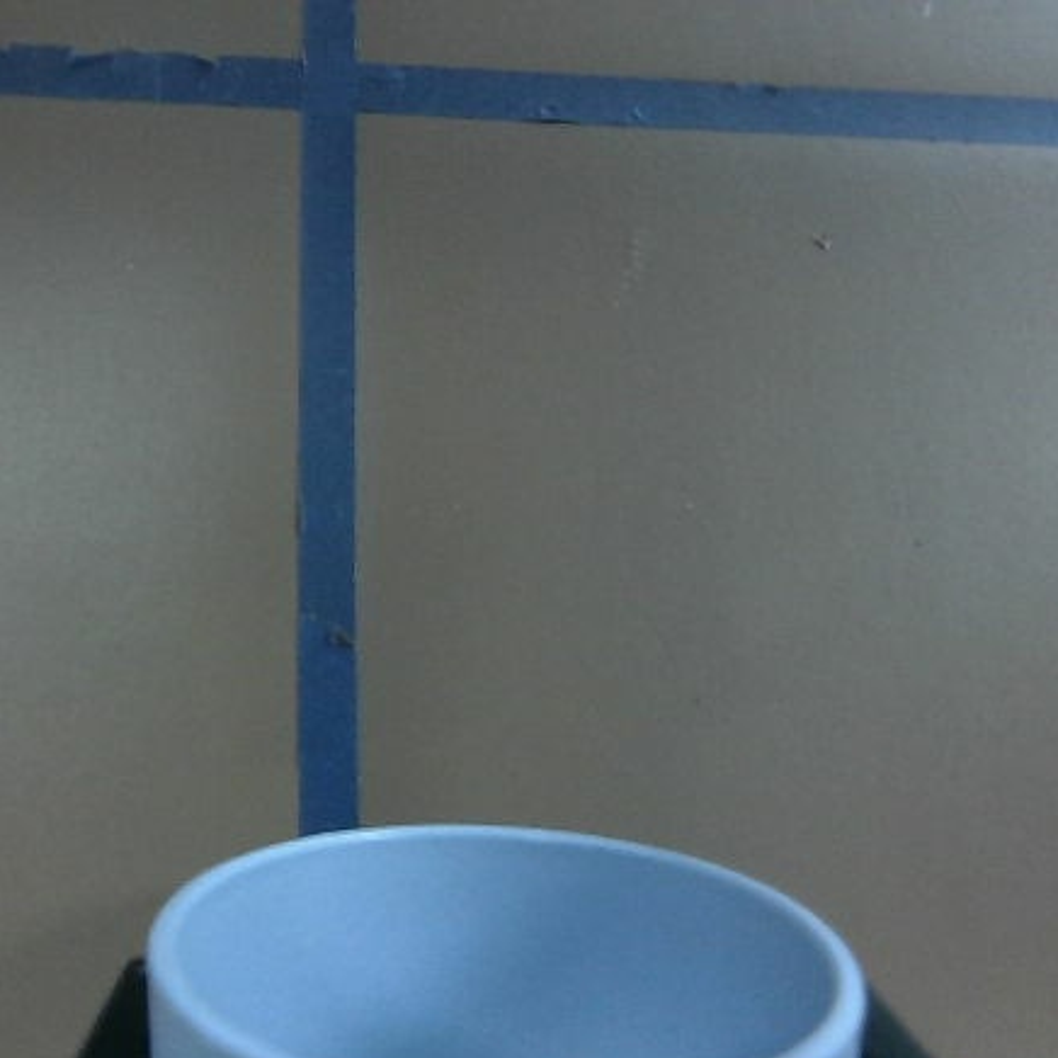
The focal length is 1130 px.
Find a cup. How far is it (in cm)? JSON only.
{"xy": [416, 993], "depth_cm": 15.9}
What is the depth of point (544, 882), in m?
0.16
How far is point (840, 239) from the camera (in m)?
0.21
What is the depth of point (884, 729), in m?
0.20
